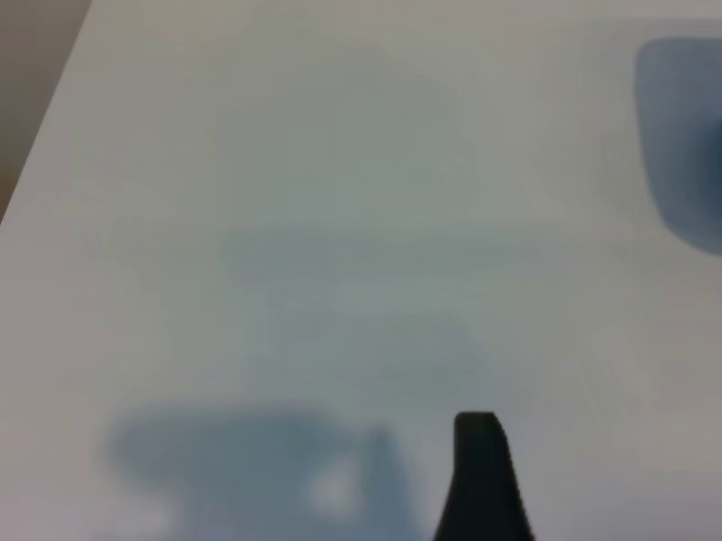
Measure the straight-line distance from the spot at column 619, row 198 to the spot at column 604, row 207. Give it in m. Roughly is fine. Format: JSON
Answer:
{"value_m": 0.01}
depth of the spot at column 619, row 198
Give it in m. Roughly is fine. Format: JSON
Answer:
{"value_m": 0.29}
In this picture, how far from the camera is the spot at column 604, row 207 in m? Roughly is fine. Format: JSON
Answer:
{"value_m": 0.29}
